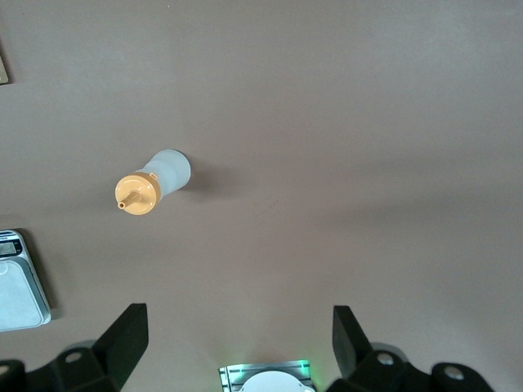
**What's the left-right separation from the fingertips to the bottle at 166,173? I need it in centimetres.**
Left 12.4 cm

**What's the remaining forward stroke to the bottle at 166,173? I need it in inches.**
11.6 in

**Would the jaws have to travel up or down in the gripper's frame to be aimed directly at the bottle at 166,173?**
Up

